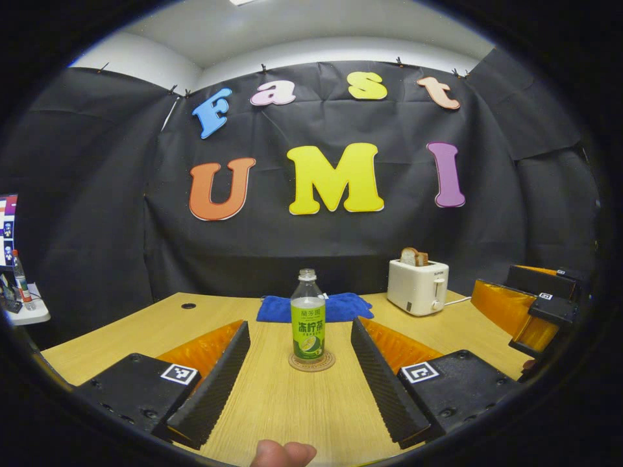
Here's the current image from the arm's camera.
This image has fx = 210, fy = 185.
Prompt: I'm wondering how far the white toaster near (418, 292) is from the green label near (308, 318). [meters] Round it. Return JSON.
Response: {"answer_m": 0.32}

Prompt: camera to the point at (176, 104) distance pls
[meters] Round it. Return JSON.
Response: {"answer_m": 0.78}

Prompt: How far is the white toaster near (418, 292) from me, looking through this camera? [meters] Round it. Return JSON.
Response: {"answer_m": 0.45}

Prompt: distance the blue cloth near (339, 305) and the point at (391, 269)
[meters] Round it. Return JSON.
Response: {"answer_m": 0.21}

